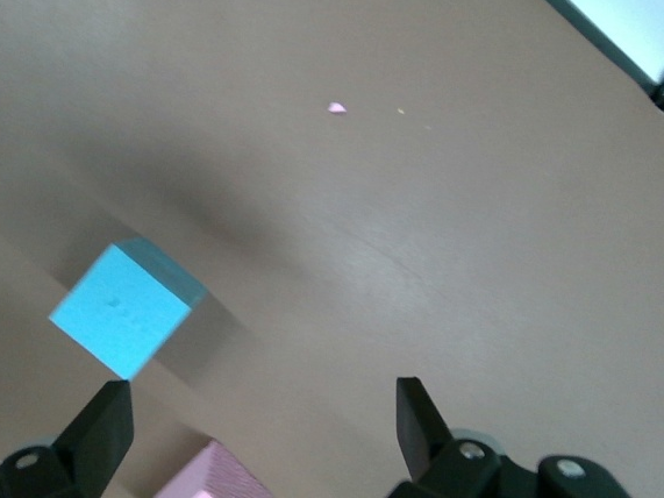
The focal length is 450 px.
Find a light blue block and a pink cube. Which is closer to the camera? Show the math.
Light blue block: pixel (135, 294), depth ≈ 26.3 cm
Pink cube: pixel (215, 474), depth ≈ 29.4 cm
Depths: 26.3 < 29.4
Closer: light blue block
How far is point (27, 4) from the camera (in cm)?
31.0
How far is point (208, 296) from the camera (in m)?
0.324
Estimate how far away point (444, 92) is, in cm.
32.5
